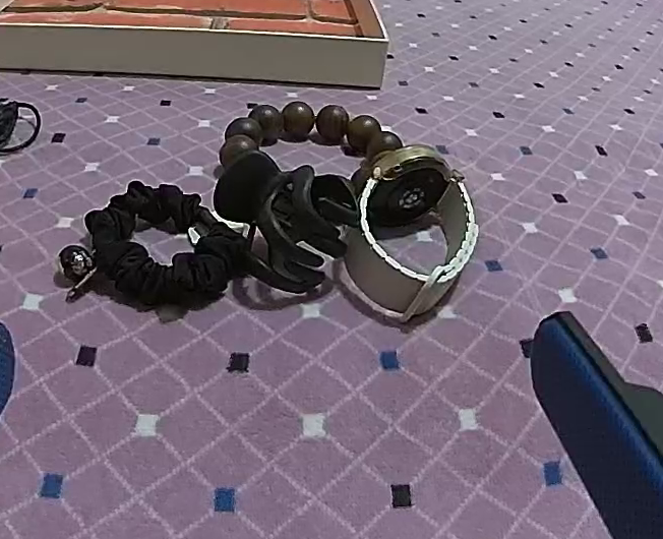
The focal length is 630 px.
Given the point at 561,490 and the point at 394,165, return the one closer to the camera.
point at 561,490
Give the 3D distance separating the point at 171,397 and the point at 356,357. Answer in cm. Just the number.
6.5
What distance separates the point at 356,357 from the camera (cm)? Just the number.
22.3
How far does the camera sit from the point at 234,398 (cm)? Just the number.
20.7
